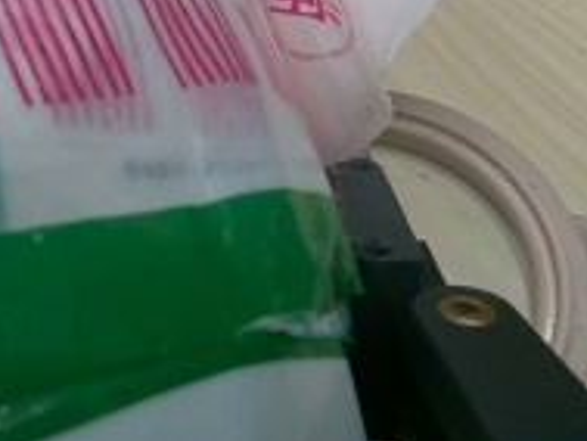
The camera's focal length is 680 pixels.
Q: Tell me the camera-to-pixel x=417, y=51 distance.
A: 267 mm
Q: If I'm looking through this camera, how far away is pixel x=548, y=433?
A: 60 mm
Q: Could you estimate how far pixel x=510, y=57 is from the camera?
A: 264 mm
